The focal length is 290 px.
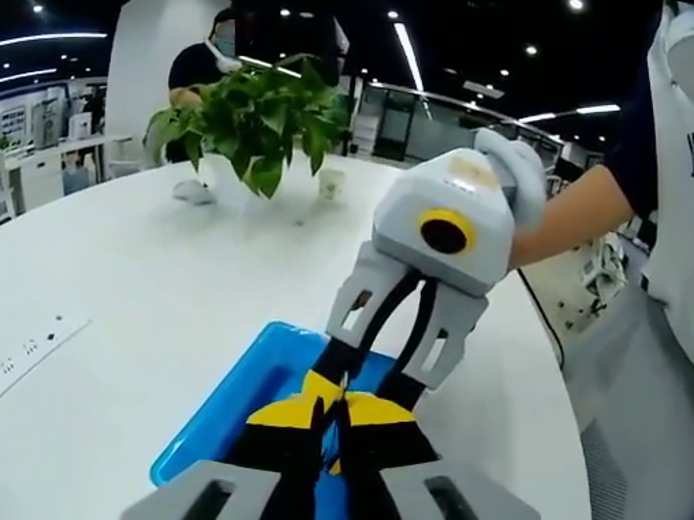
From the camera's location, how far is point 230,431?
175mm

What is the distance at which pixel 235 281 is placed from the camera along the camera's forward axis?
0.362m

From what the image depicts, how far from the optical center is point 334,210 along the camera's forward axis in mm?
692

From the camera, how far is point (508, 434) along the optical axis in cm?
21.1

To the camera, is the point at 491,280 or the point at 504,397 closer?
the point at 491,280

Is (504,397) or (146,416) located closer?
(146,416)

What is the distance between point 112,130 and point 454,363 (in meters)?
3.748

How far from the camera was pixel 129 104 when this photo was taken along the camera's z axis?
215.6cm

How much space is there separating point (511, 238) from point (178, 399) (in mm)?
263

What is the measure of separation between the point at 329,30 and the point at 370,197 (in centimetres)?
124.3

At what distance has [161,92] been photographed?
2212mm

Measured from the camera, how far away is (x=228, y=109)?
1.372 feet

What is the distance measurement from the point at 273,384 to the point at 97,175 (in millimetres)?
3493

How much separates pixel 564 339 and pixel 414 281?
2.309 meters

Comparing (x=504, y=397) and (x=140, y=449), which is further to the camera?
(x=504, y=397)

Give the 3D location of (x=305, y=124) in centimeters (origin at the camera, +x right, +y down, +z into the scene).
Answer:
(-7.2, -24.3, 47.3)

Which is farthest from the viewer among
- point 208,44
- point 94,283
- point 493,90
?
point 493,90

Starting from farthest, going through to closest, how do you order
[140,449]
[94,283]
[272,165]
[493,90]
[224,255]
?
[493,90] > [272,165] > [224,255] > [94,283] > [140,449]

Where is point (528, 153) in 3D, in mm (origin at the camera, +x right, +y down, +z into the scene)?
(96, -56, 122)

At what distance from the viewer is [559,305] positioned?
84.96 inches

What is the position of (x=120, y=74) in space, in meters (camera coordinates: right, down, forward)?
(-2.535, -2.175, 2.001)

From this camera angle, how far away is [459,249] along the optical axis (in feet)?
0.425

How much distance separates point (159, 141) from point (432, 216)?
48.8cm
